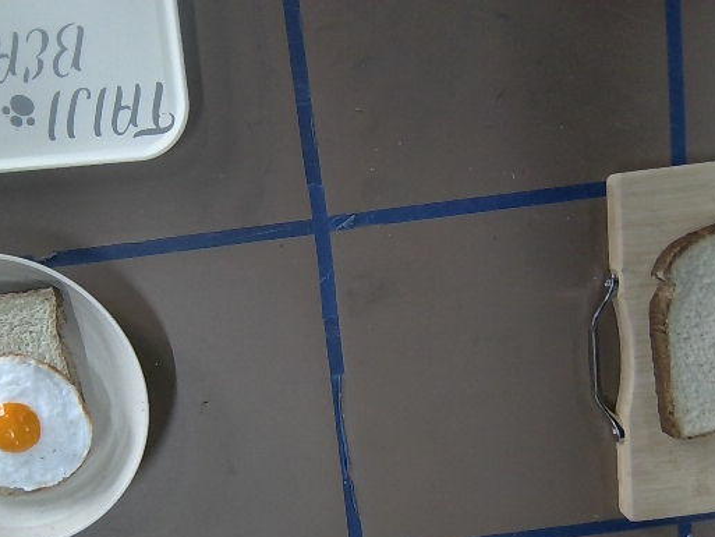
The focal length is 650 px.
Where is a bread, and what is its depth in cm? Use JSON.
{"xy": [710, 299], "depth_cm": 41.1}
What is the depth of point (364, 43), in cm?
40.4
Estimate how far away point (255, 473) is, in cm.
45.4
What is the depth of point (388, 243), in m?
0.43
